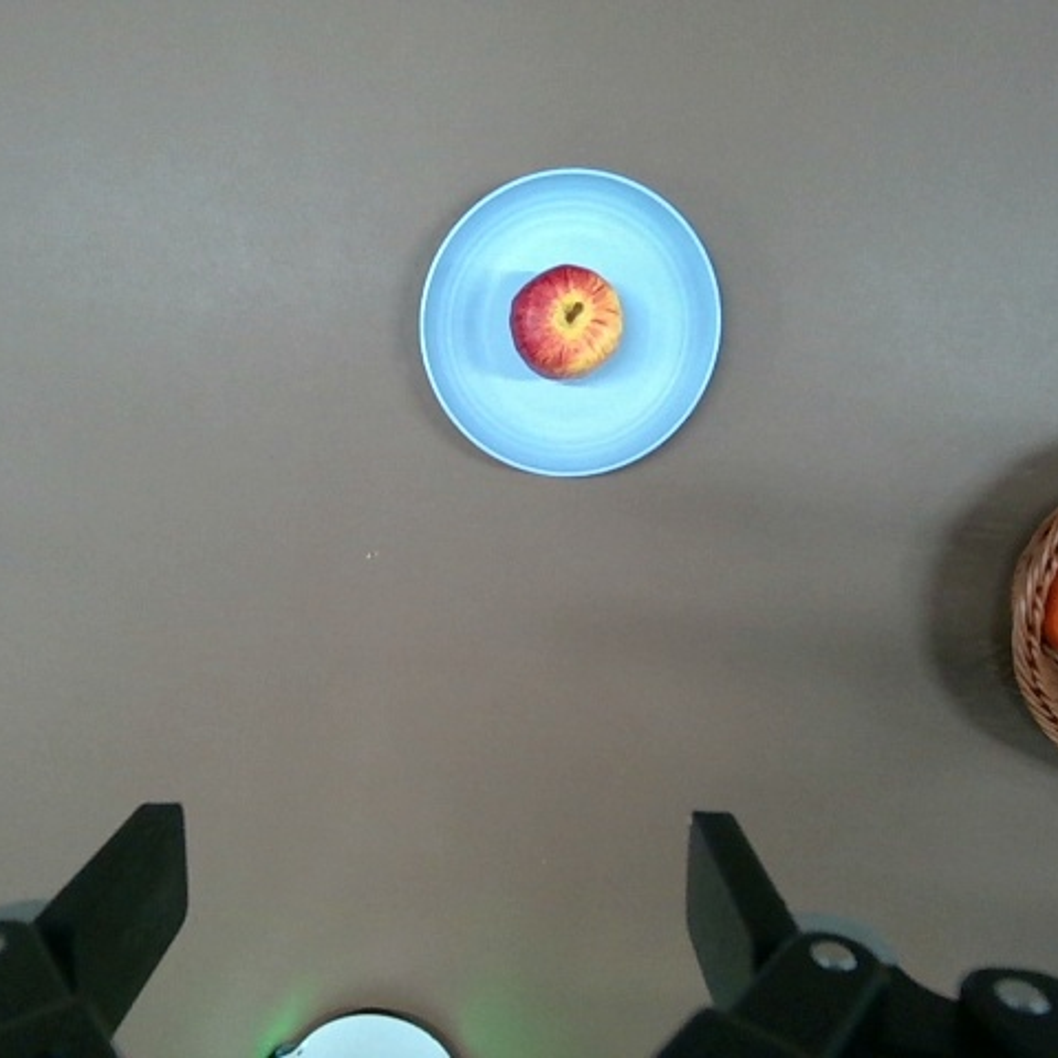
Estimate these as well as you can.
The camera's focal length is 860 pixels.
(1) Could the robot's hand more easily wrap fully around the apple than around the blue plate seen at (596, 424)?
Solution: yes
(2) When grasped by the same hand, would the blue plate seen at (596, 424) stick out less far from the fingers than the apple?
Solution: no
